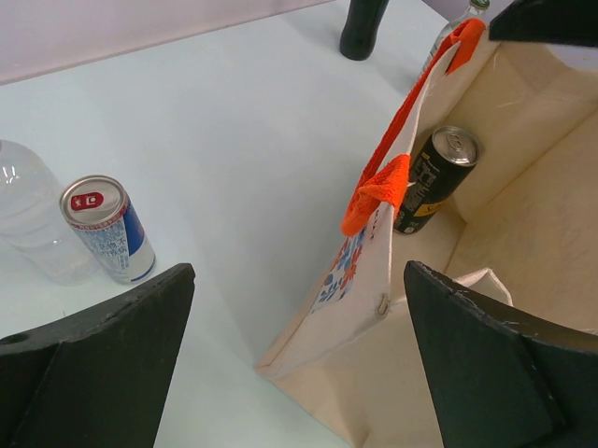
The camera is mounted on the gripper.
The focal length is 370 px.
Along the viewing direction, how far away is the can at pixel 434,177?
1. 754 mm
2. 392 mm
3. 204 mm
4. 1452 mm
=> 2.
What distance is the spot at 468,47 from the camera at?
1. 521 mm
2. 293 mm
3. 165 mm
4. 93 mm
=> 2.
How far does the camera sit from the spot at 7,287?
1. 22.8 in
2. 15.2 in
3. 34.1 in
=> 2.
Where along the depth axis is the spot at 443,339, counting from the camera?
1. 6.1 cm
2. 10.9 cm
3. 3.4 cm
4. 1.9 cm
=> 2.
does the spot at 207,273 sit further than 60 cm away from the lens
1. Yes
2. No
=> 2.
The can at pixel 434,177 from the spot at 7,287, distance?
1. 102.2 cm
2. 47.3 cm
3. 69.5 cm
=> 2.
